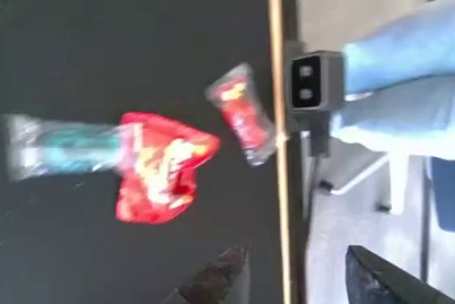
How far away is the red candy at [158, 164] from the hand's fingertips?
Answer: 177 mm
